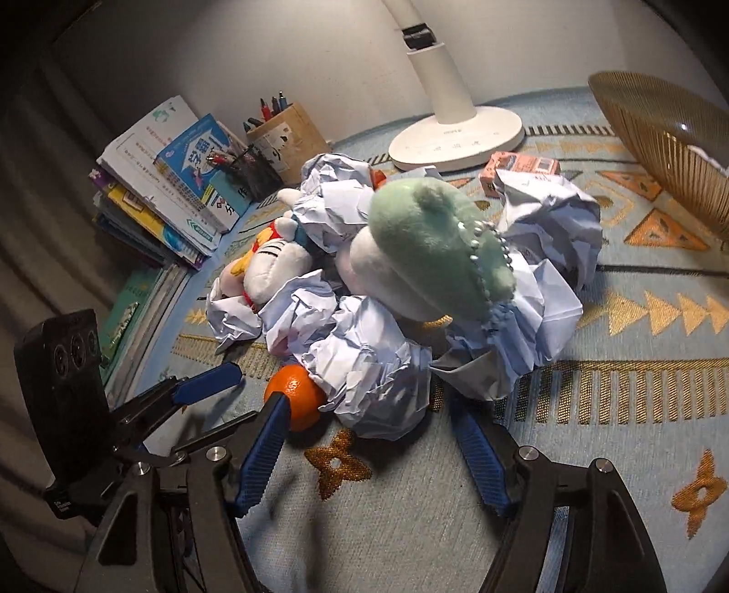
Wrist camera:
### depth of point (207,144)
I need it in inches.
14.7 inches

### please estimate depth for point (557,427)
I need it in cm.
9.4 centimetres

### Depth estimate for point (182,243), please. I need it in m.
0.406 metres

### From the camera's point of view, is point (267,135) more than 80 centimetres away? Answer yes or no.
no

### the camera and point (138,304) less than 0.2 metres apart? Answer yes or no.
no

